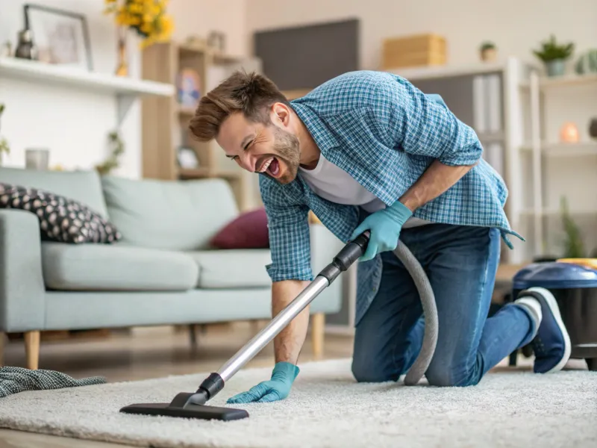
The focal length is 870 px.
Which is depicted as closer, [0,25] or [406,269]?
[406,269]

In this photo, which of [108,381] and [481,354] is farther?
[108,381]

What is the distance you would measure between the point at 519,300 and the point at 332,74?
13.6 ft

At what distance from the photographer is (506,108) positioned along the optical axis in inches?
222

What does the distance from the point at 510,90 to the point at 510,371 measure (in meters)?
3.22

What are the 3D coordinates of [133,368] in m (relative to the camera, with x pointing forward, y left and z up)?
(3.24, 0.62, -0.54)

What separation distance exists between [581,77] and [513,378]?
3462 mm

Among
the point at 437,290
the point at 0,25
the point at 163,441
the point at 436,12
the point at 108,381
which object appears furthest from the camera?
the point at 436,12

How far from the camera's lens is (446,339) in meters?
2.23

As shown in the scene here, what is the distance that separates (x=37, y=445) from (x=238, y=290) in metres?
1.98

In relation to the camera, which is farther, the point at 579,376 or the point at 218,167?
the point at 218,167

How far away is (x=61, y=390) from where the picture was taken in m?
2.21

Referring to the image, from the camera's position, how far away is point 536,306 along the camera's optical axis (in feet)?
8.23

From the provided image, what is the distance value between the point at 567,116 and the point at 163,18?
2.73 metres

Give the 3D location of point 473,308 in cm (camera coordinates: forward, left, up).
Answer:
(222, -45, -21)

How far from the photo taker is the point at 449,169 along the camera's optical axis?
2002mm

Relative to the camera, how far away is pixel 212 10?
6.45 meters

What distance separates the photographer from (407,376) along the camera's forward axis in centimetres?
229

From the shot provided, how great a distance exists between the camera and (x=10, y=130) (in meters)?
4.35

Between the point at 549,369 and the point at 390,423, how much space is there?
1.15m

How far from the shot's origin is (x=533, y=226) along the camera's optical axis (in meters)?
5.78

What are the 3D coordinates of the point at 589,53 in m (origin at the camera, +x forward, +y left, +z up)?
(5.40, -1.81, 1.06)

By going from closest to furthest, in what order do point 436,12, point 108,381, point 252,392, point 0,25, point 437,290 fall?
point 252,392 < point 437,290 < point 108,381 < point 0,25 < point 436,12
